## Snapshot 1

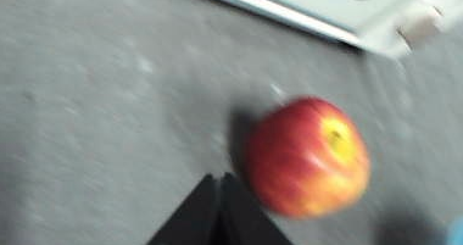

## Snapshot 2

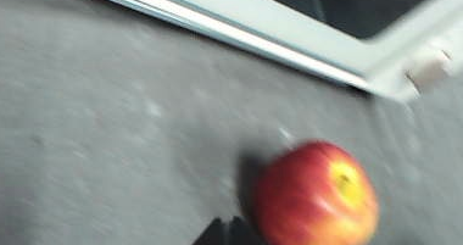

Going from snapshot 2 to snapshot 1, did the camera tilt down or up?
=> Down
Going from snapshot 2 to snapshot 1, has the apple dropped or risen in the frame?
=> Risen
